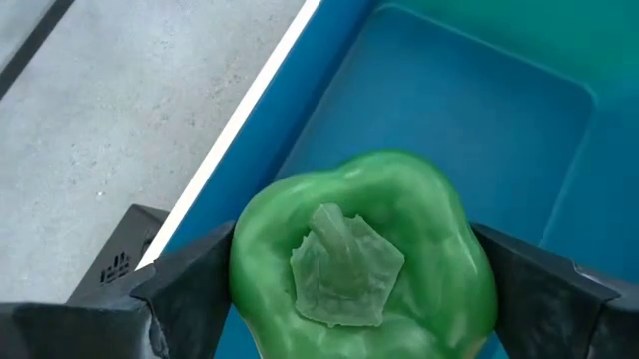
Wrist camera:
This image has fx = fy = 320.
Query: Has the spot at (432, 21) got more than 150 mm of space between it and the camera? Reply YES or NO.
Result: YES
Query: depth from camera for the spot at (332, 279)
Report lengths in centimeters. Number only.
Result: 8.4
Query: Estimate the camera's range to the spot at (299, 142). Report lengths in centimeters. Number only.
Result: 21.6
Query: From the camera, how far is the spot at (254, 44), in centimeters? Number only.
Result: 118.9
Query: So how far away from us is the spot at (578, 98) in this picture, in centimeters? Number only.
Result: 21.2
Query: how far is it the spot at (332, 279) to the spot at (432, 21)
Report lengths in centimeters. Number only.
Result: 21.6
